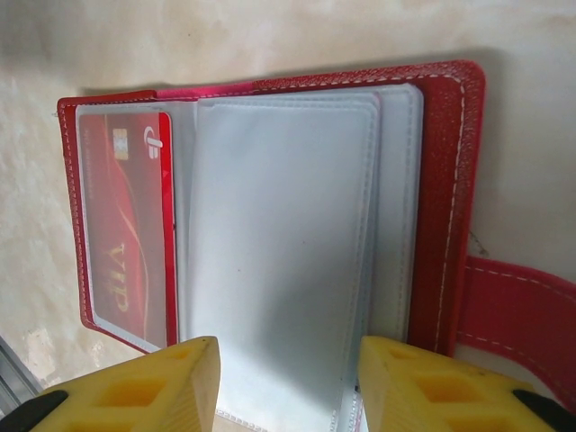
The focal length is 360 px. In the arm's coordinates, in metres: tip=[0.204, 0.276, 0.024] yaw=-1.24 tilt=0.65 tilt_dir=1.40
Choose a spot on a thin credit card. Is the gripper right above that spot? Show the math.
Thin credit card: at (124, 157)
Where the gripper would land: (300, 345)
Offset right in the image ≈ -0.073 m
Offset up in the image ≈ 0.053 m
Image right, in the arm's axes = (cos(yaw), sin(yaw)) = (cos(-1.24), sin(-1.24)) = (0.325, -0.946)
Image up, in the arm's axes = (-sin(yaw), cos(yaw)) = (0.946, 0.325)
Move = offset right × image right + offset up × image up = -0.073 × (0.325, -0.946) + 0.053 × (0.946, 0.325) = (0.026, 0.086) m
Goal = tip + move = (0.204, 0.276) + (0.026, 0.086) = (0.230, 0.362) m
Distance to move = √(0.026² + 0.086²) = 0.090 m
Lined up (within 0.02 m)? 0.090 ≥ 0.02, so no
